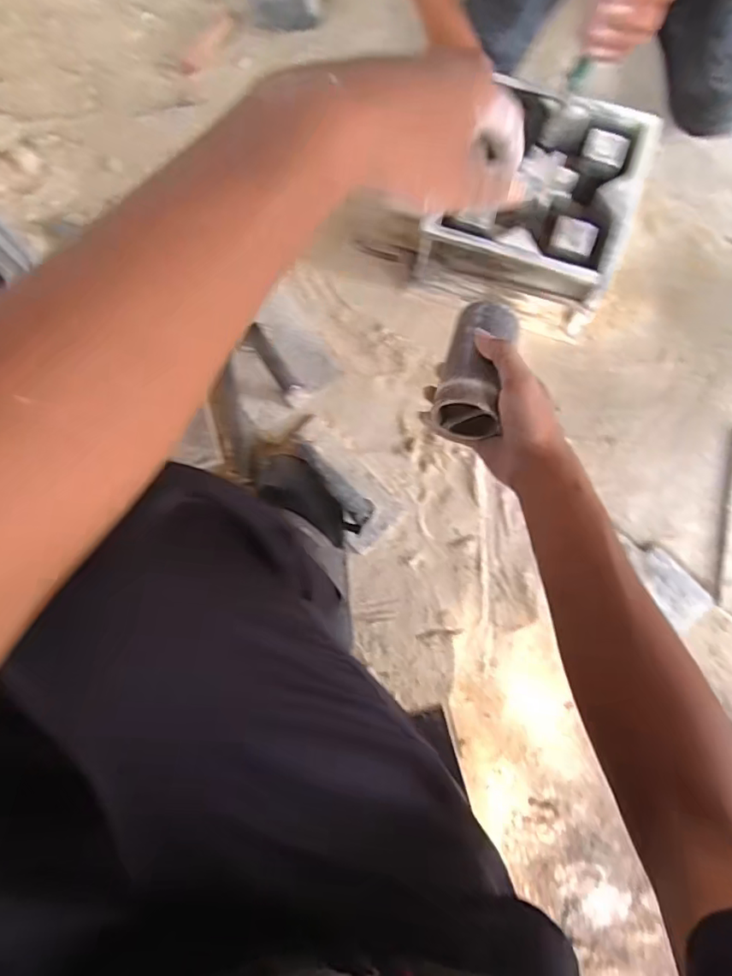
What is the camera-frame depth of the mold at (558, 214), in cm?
67.4
